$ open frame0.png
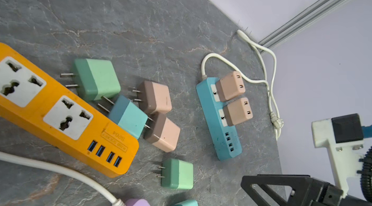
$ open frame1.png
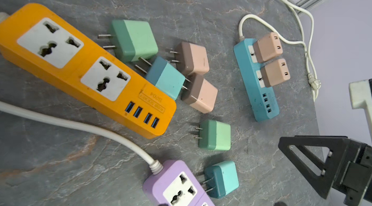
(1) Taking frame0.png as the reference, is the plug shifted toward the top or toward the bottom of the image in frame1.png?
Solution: toward the top
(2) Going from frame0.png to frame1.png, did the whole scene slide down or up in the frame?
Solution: up
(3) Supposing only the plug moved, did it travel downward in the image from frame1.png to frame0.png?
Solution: yes
